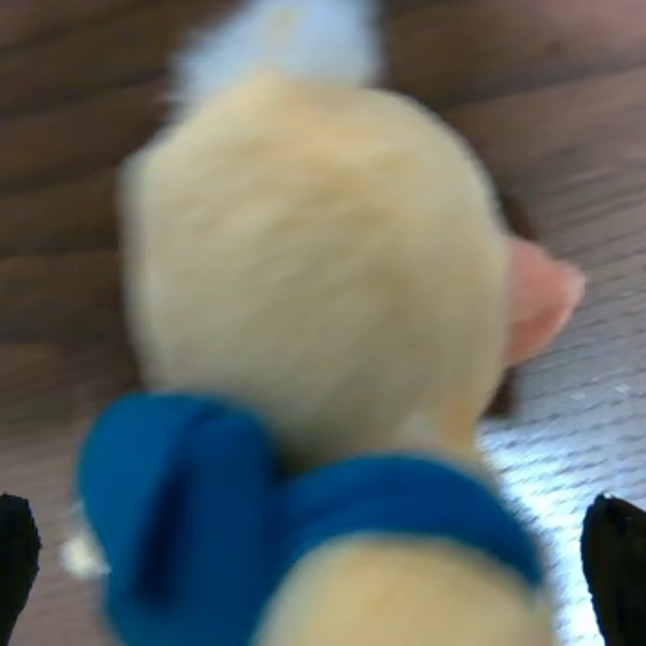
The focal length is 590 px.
(1) To get my fingers lined up with the plush duck, which way and how far do I move sideways? Tell me briefly.
Solution: It comes to 0.1 cm right.
(2) What depth would a depth sensor at the camera report for the plush duck? Tell me briefly.
Solution: Roughly 5.3 cm from the viewpoint.
